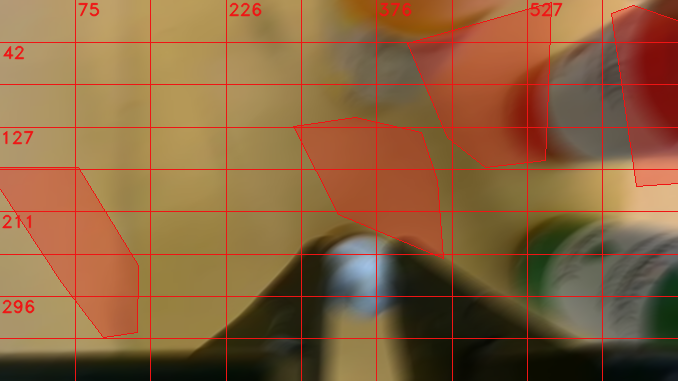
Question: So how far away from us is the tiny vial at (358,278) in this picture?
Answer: 93 mm

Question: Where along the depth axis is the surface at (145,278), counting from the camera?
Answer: 141 mm

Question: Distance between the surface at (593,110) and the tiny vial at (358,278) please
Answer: 66 mm

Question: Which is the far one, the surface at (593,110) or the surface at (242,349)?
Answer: the surface at (593,110)

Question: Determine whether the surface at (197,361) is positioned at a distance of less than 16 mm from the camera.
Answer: no

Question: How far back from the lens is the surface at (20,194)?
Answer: 140 mm

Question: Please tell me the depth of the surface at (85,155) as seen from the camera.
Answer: 141 mm

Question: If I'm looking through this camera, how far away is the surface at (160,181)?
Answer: 141 mm

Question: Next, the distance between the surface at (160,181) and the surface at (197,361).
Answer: 118 mm

